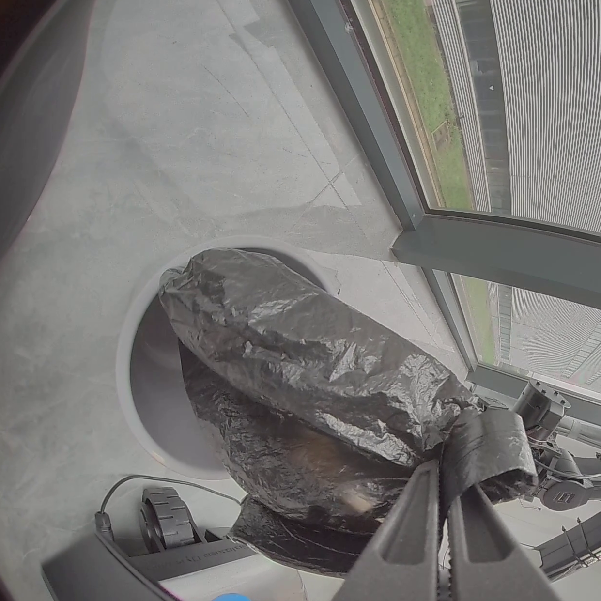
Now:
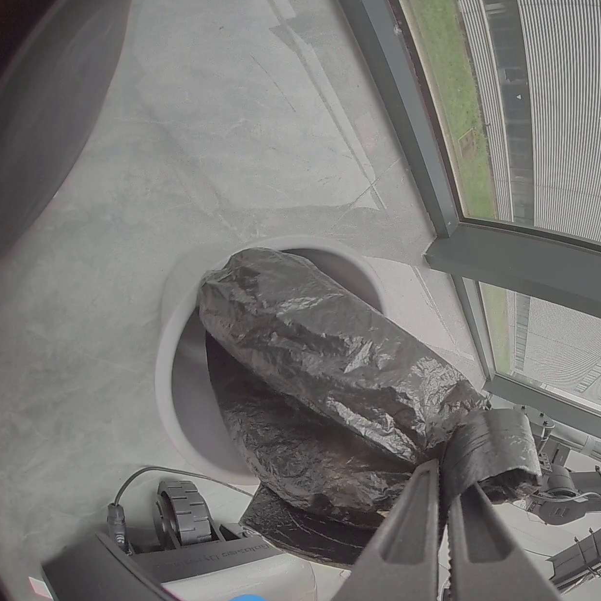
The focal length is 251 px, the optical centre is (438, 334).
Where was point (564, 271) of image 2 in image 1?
[537, 259]
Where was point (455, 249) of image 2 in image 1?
[424, 241]
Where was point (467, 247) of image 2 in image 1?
[438, 239]
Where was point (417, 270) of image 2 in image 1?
[385, 264]
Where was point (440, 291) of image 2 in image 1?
[411, 284]
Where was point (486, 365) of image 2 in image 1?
[467, 356]
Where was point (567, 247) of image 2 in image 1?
[540, 233]
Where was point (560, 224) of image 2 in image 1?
[537, 213]
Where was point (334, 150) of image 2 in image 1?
[292, 150]
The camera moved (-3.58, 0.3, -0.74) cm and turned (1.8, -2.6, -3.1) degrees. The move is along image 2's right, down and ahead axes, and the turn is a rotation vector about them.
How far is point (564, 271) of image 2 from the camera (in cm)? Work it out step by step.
Match in image 1: (537, 259)
Lens distortion: too large to triangulate
Estimated depth: about 55.4 cm
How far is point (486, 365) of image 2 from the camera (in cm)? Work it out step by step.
Match in image 1: (467, 356)
Lens distortion: small
Without the rotation = (467, 356) rotated by (-1.8, 2.6, 3.1) degrees = (477, 366)
Parallax in x = 477 - 486 = -9 px, too small to triangulate
Estimated depth: about 165.7 cm
